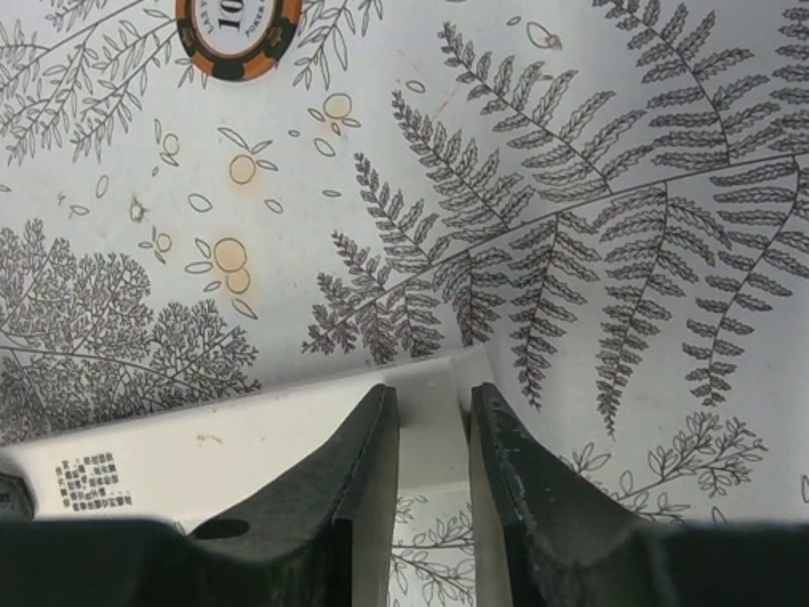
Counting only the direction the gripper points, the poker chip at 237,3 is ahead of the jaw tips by 0.098m.
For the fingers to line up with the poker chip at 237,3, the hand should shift 0.052m to the left.
